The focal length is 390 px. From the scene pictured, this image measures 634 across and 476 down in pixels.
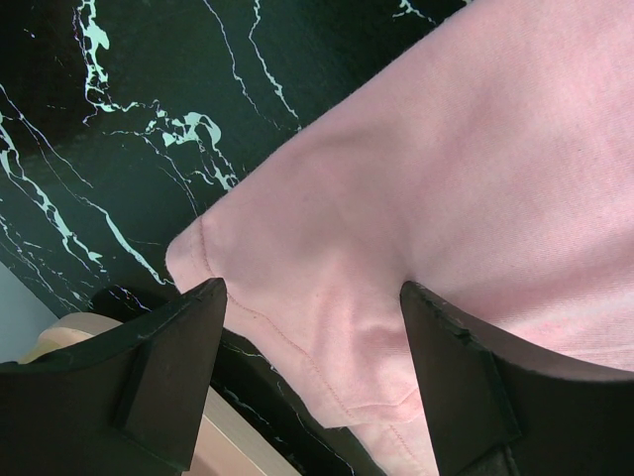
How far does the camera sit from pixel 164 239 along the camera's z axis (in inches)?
7.78

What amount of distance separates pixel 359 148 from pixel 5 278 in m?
0.318

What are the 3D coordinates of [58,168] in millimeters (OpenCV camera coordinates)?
(-138, -39, 203)

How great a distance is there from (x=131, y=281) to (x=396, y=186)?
0.179m

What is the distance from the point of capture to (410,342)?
145 mm

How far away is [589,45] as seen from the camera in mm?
90

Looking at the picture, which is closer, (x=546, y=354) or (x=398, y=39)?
(x=546, y=354)

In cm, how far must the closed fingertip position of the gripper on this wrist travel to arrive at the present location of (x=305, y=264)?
1.1

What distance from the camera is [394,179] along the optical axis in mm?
123

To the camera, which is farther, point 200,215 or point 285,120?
point 200,215

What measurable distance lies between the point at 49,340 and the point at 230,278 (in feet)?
0.560

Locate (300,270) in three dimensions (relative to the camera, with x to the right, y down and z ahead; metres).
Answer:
(-0.007, 0.011, 0.154)

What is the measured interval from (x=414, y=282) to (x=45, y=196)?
214 millimetres

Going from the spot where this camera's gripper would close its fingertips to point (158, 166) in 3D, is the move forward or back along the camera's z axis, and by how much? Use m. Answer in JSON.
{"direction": "forward", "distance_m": 0.023}

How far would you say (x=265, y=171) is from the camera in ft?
0.457

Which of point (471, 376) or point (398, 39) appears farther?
point (398, 39)

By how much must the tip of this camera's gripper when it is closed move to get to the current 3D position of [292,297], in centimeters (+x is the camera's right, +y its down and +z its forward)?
(-0.9, 0.4, 1.3)

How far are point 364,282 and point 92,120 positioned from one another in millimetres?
142

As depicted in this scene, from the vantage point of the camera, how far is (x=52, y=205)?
0.224 m

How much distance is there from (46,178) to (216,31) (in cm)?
14.8

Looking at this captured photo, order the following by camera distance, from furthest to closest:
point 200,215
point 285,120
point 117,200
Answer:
point 117,200, point 200,215, point 285,120

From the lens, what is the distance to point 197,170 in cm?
16.4

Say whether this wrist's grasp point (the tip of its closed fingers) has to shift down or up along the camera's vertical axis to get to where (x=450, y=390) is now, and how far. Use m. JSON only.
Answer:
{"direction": "down", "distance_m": 0.020}

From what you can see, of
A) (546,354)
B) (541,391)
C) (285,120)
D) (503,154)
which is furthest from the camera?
(285,120)

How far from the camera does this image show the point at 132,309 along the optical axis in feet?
0.816

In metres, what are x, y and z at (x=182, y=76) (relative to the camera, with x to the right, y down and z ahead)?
(-0.051, -0.062, 0.143)

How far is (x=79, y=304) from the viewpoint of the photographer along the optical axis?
276mm
